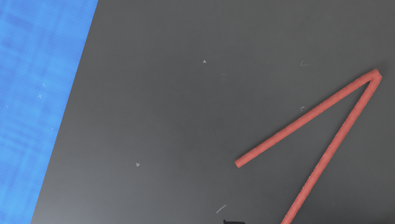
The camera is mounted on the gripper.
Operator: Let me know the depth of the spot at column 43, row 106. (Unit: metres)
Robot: 0.258
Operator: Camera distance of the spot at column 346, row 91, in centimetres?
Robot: 24.8
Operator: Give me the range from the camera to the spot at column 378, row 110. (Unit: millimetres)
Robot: 254
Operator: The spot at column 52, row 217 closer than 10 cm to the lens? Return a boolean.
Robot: False
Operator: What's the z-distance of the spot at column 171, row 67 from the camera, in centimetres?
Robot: 25.3
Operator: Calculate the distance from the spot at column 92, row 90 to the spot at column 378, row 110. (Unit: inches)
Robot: 7.2
